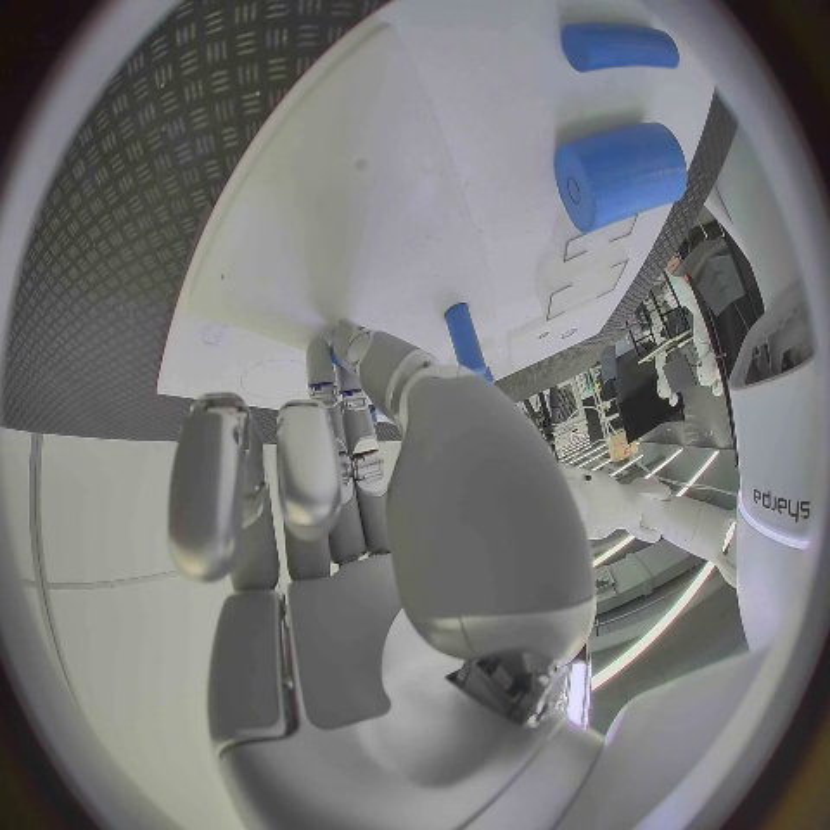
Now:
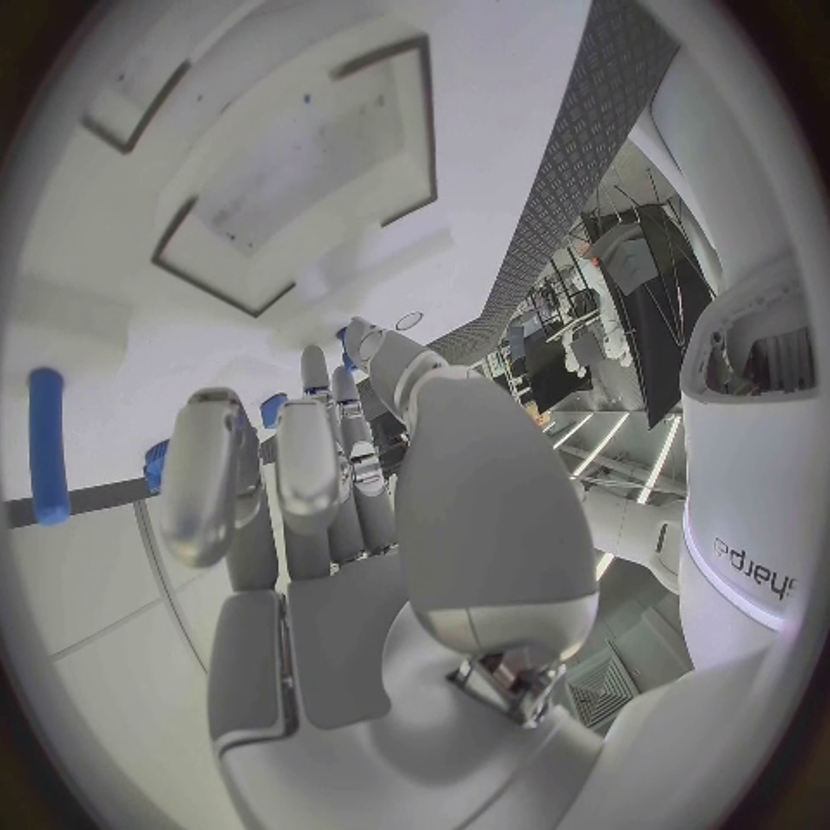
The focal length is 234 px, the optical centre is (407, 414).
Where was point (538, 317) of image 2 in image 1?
[630, 336]
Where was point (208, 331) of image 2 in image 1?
[503, 317]
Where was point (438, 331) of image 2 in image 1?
[574, 341]
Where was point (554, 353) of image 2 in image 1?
[645, 376]
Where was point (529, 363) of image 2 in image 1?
[619, 387]
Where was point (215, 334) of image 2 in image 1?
[502, 319]
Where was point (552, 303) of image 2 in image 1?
[644, 321]
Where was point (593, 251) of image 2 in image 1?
[684, 267]
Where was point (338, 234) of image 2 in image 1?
[583, 294]
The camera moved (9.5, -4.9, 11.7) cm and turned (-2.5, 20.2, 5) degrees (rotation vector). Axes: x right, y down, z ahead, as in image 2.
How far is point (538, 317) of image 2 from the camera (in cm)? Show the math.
Match in image 1: (630, 336)
Lens distortion: too large to triangulate
Estimated depth ≈ 214.6 cm
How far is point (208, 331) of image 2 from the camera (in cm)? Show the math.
Match in image 1: (503, 317)
Lens distortion: too large to triangulate
Estimated depth ≈ 7.8 cm
